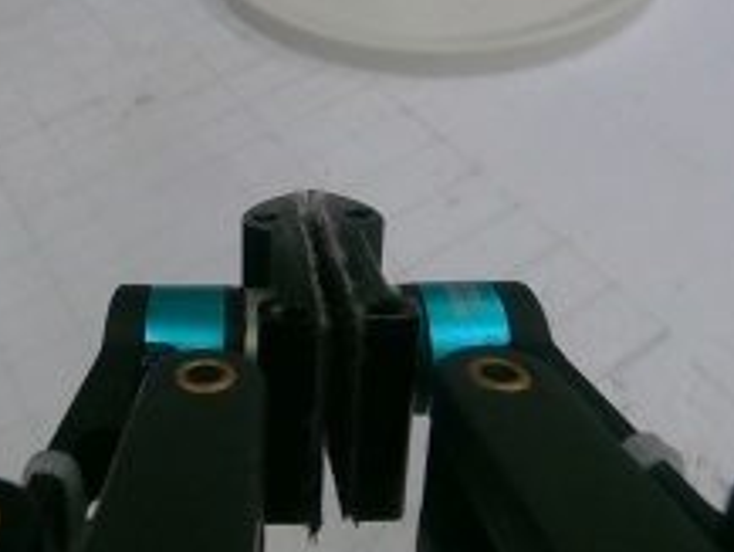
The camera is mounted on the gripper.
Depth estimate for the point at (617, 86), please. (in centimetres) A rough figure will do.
The point at (617, 86) sits about 29 centimetres away.
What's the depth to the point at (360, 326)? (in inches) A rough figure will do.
About 3 inches from the camera.
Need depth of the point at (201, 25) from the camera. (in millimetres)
The camera is 312 millimetres from the point at (201, 25).
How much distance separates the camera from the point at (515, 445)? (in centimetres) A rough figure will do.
Around 6 centimetres.
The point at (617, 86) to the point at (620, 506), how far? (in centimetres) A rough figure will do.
Just about 26 centimetres.
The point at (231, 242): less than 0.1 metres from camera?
Nope
